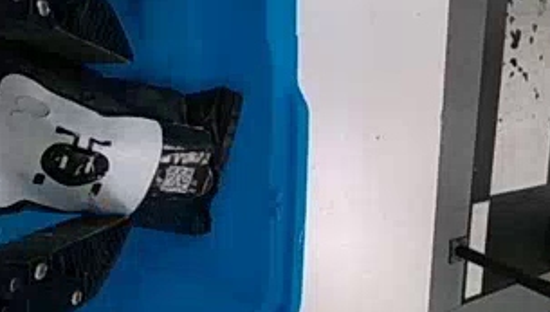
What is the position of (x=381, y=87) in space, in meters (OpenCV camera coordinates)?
(0.078, -0.051, 0.287)

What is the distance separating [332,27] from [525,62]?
5.541ft

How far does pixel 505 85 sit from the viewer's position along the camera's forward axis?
1.56 meters

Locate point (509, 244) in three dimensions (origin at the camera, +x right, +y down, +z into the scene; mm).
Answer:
(1033, 389, 1765)

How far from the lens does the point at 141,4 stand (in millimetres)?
202

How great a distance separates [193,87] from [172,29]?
0.110ft

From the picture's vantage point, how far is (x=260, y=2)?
0.17m

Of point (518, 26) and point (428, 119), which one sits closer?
point (428, 119)

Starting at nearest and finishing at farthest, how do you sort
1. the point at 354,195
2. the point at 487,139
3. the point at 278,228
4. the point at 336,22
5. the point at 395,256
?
the point at 278,228 → the point at 336,22 → the point at 354,195 → the point at 395,256 → the point at 487,139

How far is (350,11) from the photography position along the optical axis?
0.867ft

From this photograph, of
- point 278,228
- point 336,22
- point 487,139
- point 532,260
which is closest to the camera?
point 278,228

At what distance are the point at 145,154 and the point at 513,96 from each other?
177.7cm

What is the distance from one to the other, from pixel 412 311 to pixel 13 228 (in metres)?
0.31

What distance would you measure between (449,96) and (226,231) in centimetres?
140.5

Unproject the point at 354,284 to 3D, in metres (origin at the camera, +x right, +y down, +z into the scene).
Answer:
(0.061, 0.099, 0.308)

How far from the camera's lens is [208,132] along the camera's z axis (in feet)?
0.62

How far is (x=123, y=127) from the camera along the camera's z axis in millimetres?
163

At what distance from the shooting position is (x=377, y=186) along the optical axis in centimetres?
30.2

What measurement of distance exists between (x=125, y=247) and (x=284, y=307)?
0.10 m

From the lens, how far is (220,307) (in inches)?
7.60

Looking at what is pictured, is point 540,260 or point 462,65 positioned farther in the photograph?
point 540,260

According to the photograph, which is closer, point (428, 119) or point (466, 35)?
point (428, 119)

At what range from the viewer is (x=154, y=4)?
0.20 meters
